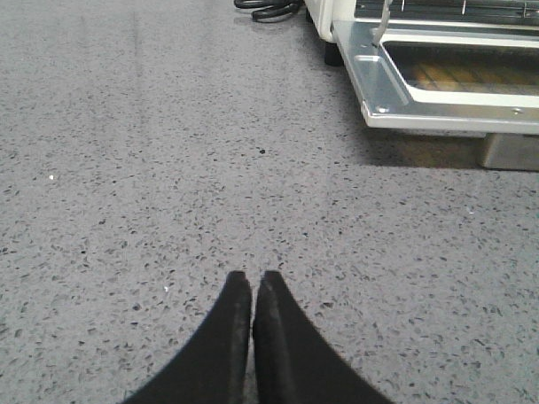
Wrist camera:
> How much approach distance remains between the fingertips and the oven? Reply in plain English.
I'd say 9.9in.
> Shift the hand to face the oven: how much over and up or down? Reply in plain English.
The move is 6.7in to the right and 1.9in up.
